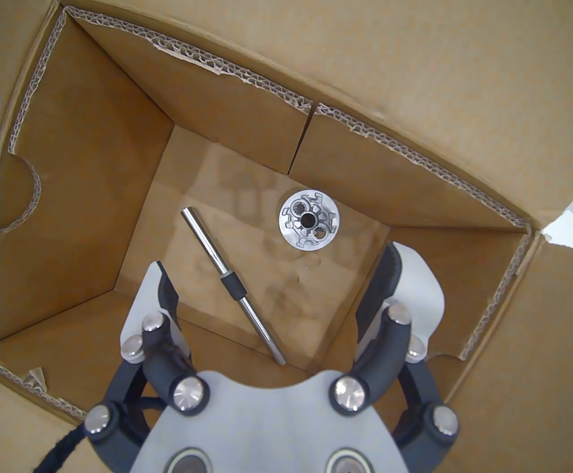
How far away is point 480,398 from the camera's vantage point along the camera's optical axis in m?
0.12

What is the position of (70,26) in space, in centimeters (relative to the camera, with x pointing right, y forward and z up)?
(-12.3, 10.7, 12.7)

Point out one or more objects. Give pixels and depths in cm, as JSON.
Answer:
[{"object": "round metal disc", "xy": [307, 220], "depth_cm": 21.7}, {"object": "metal rod", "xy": [233, 286], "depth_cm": 25.6}, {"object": "open box", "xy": [112, 180], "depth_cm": 19.7}]

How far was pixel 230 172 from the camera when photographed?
260 mm

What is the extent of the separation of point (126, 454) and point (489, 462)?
0.580ft

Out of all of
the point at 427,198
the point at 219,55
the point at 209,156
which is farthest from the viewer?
the point at 209,156

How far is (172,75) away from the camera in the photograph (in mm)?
132

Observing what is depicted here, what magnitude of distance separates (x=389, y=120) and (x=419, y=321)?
91mm

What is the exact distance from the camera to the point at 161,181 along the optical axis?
25.8 cm

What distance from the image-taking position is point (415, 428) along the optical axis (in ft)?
0.21

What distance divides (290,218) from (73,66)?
7.60 inches

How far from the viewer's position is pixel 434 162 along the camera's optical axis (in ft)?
0.36

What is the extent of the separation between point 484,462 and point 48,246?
1.054ft

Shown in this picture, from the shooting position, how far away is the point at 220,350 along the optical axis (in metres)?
0.25

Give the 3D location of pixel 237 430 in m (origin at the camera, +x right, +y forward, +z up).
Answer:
(-0.011, 0.055, -0.049)

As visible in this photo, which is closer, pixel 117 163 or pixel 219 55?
pixel 219 55

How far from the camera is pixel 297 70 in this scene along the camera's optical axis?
0.320 ft

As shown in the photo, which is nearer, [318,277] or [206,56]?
[206,56]
